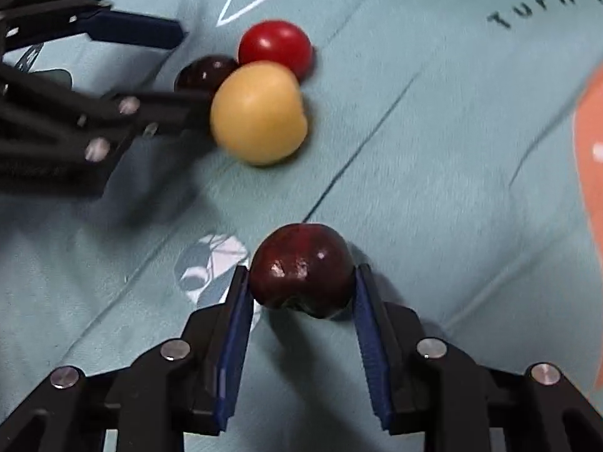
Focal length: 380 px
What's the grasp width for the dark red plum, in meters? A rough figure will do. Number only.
0.03
